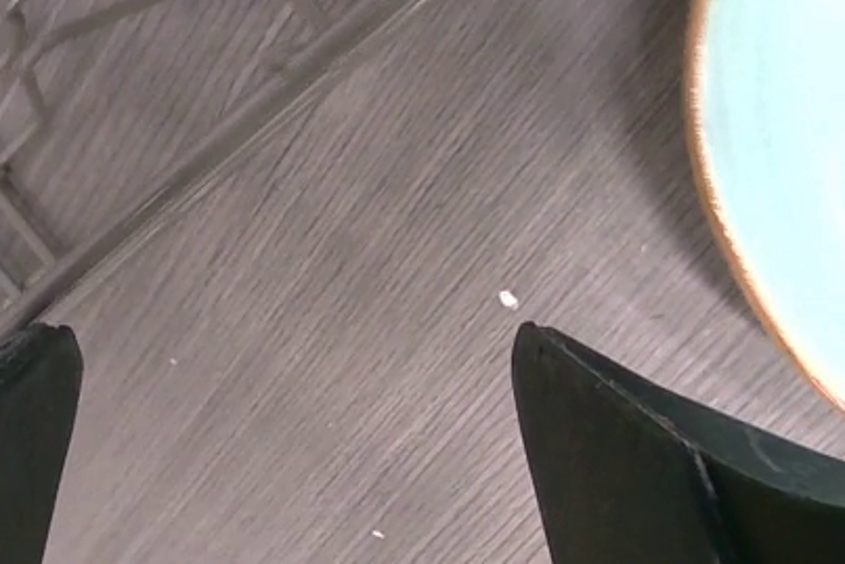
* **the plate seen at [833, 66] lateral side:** right
